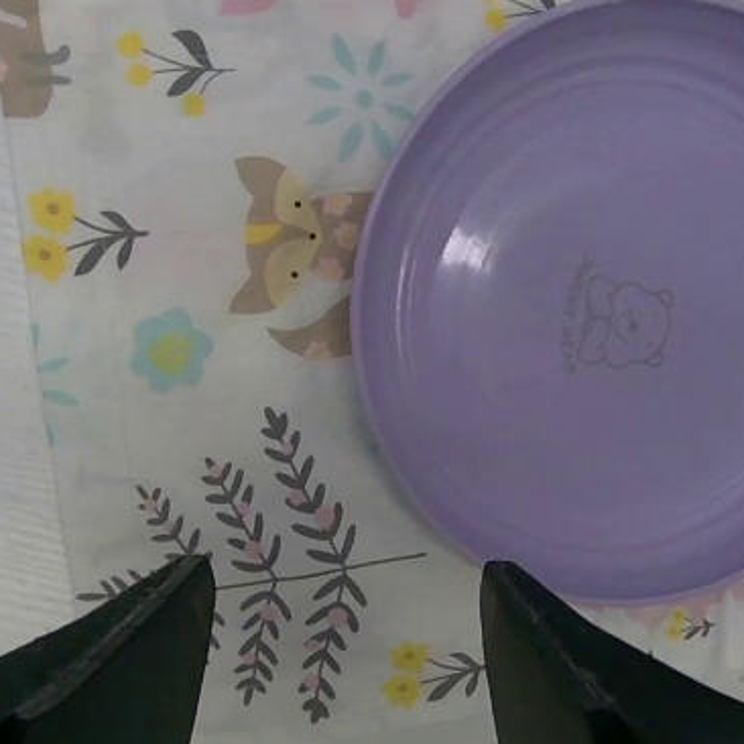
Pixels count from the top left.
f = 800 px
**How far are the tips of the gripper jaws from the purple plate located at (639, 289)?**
18.1 cm

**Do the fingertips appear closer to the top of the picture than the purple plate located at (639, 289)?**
no

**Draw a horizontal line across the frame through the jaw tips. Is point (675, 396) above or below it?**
above

